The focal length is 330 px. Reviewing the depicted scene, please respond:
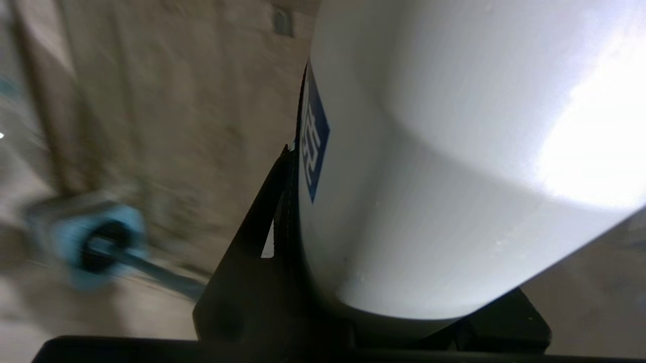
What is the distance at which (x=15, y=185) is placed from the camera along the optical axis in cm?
49.2

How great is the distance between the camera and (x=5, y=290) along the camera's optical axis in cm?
49.2

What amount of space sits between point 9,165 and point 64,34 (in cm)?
21.7

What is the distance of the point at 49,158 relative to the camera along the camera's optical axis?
0.521 metres

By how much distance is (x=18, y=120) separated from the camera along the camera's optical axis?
49.0 cm

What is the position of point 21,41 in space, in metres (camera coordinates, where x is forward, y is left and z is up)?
(0.464, 0.440, 0.200)

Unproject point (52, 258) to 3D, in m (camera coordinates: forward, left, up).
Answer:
(0.483, 0.413, -0.119)

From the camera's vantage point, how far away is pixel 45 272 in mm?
529

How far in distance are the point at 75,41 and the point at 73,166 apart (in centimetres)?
19.9

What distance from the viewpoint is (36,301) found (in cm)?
52.2

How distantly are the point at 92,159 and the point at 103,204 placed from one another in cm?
8.1

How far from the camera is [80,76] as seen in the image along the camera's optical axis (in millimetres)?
517

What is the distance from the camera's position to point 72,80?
0.508 meters

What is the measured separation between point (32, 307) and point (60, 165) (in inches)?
9.30
